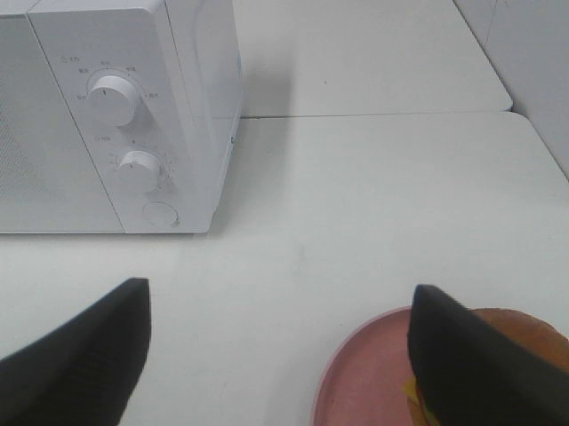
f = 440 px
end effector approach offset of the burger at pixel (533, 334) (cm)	12.2
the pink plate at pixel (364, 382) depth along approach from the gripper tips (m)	0.172
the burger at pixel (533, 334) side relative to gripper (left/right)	right
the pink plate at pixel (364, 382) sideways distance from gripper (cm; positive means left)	-6.6
